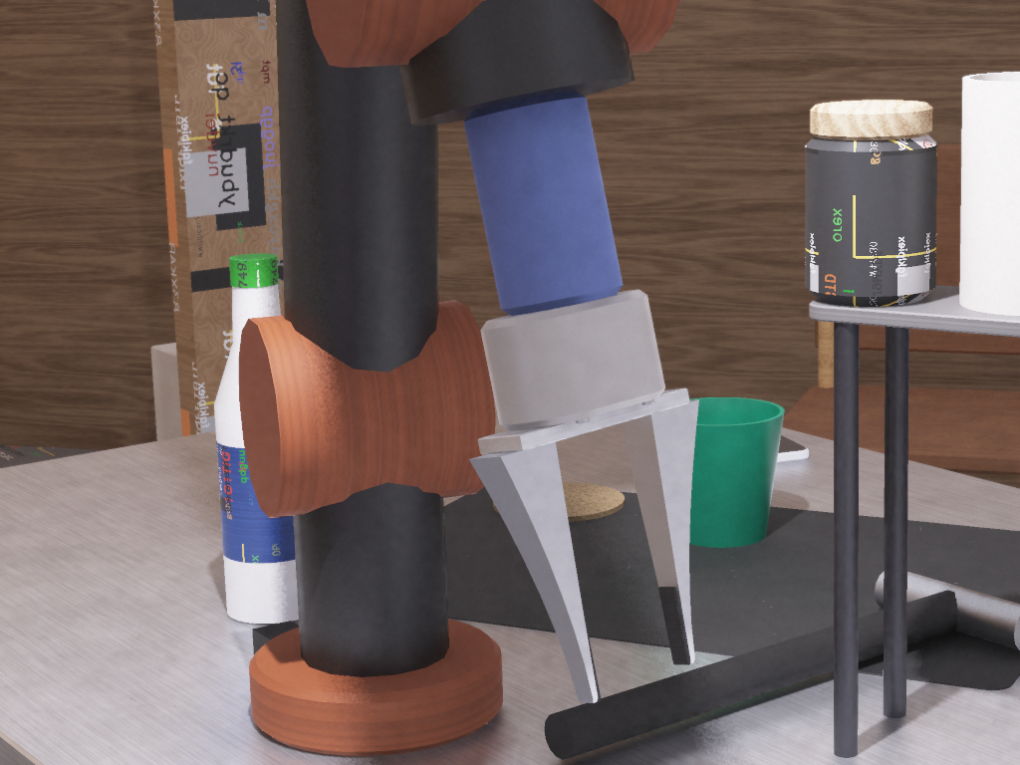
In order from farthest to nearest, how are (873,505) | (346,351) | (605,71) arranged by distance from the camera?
(873,505) → (346,351) → (605,71)

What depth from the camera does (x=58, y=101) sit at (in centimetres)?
493.0

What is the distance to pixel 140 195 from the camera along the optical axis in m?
4.911

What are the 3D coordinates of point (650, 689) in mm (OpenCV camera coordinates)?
(76, 165, 1128)

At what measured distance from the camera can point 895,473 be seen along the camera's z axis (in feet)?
3.667

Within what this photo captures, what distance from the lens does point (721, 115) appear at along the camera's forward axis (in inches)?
174.25

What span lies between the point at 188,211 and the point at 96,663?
1.687m

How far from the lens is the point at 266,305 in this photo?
1.311 meters

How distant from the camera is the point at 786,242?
4438 millimetres

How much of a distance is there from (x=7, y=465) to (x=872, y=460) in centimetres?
359.7

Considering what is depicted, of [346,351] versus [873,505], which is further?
[873,505]

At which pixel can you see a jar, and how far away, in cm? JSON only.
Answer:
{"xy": [871, 202], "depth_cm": 102.6}

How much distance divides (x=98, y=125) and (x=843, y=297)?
13.342 feet

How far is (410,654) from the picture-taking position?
3.741ft

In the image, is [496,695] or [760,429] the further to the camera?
[760,429]

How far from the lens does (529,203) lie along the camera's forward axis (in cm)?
74.6

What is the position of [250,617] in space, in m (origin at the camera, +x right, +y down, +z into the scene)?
(-0.165, 0.149, 1.338)

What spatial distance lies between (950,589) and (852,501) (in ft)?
0.789
